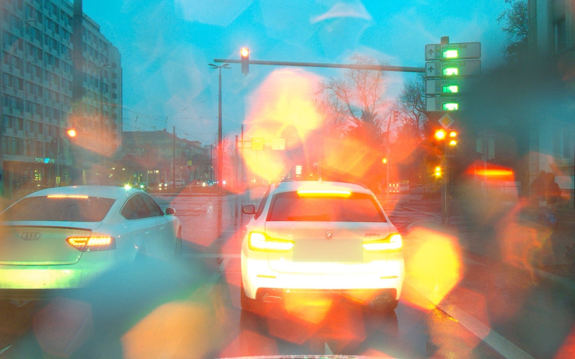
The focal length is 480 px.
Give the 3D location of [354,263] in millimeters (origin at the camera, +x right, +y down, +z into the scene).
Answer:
(623, 829, 4854)

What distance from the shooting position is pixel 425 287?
4.82m

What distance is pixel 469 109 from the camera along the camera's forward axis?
16183 millimetres

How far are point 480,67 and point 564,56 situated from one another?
3.06m

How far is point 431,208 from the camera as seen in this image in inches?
195

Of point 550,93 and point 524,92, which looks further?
point 550,93

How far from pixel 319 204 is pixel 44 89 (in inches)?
3321

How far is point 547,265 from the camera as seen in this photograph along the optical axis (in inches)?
332

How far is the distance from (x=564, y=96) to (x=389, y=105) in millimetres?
5981

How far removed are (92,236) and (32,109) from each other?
3142 inches

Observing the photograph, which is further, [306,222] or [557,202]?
[557,202]

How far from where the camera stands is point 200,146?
1917 inches

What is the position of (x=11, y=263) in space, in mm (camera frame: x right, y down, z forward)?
(-2858, 846, 4928)

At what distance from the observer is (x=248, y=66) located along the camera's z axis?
17.1 m

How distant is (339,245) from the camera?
486 centimetres

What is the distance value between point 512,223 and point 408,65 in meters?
6.04

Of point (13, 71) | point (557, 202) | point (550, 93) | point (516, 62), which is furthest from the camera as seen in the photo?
point (13, 71)

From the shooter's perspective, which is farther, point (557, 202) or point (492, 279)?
point (557, 202)

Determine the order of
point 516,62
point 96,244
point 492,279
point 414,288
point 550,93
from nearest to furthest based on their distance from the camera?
point 414,288 < point 96,244 < point 492,279 < point 516,62 < point 550,93

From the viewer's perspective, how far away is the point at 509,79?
15.8 metres

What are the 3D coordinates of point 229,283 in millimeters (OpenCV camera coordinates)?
(-619, 1011, 4788)

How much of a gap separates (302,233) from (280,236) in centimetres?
22

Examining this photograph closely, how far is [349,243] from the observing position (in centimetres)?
490
